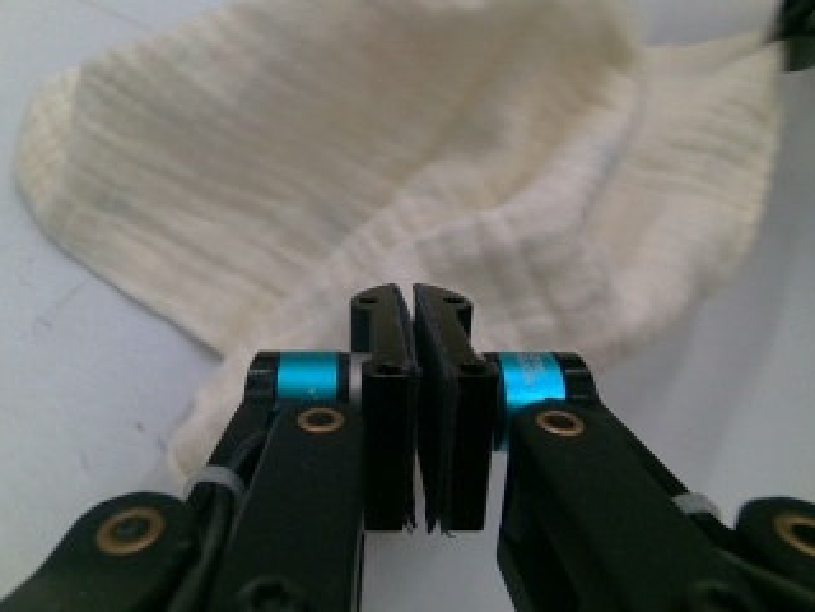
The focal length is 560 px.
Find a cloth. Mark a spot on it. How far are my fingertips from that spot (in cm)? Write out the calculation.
Where the fingertips would meet: pixel (399, 342), depth ≈ 11.4 cm
Cloth: pixel (311, 149), depth ≈ 17.3 cm
Ahead = object depth - fingertip depth = 17.3 - 11.4 = 5.9 cm
Right of the fingertips ≈ -2.2 cm
Down from the fingertips ≈ -5.7 cm
Straight-line distance = sqrt(ahead^2 + right^2 + down^2) = sqrt(5.9^2 + (-2.2)^2 + (-5.7)^2) = 8.5 cm
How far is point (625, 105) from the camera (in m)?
0.151
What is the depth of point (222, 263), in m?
0.180
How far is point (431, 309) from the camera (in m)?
0.097
